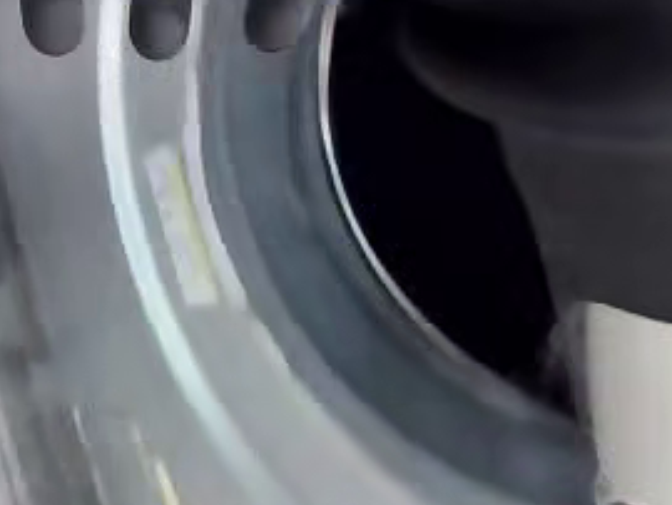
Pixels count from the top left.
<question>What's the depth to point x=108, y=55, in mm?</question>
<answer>375 mm.</answer>
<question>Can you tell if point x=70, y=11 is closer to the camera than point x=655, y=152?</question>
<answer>No.</answer>
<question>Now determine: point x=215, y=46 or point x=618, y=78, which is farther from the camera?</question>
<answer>Point x=215, y=46.</answer>
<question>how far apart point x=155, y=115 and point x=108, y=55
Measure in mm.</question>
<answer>41 mm.</answer>
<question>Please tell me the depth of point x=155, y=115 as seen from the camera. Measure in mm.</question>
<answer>383 mm.</answer>
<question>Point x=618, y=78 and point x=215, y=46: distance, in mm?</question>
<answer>328 mm.</answer>
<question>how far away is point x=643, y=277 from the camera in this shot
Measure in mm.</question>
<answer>105 mm.</answer>
